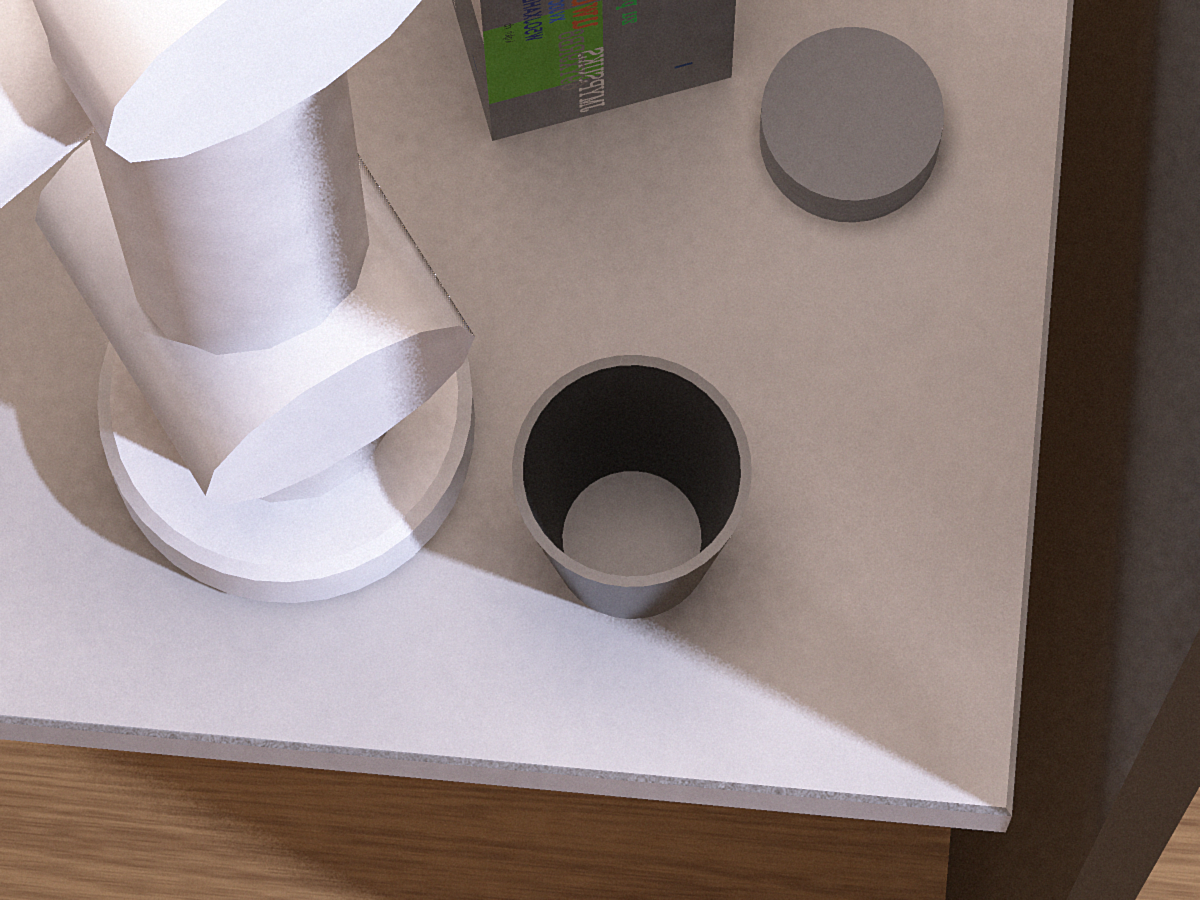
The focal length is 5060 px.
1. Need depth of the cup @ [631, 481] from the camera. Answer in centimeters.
150
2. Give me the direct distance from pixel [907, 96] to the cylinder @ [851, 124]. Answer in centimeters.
2
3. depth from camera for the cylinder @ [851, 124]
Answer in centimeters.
151
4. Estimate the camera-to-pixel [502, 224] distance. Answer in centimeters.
152
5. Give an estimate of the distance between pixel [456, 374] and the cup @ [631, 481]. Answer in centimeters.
6
